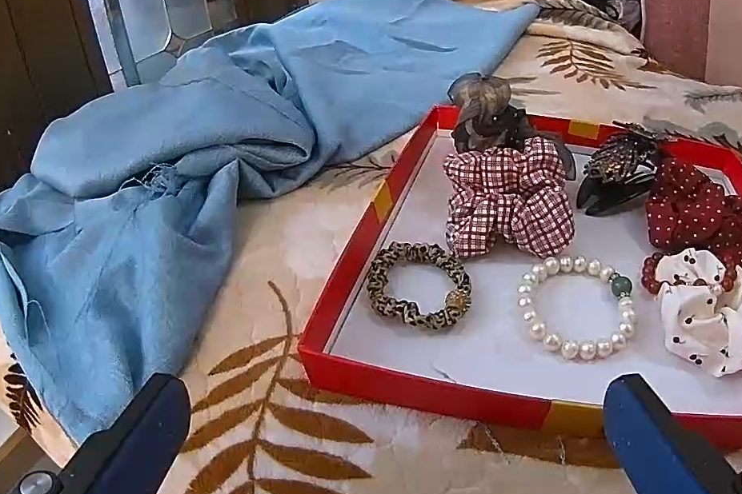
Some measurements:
<question>I want to know how far the cream scrunchie @ (x=737, y=329) is from the box @ (x=479, y=369).</question>
<answer>13.0 cm</answer>
<question>2.8 cm: is the pink checked scrunchie @ (x=511, y=196) wider than that? True or false?</question>
<answer>true</answer>
<question>Need depth of the pink checked scrunchie @ (x=511, y=196) from the camera.</question>
<answer>27.9 cm</answer>
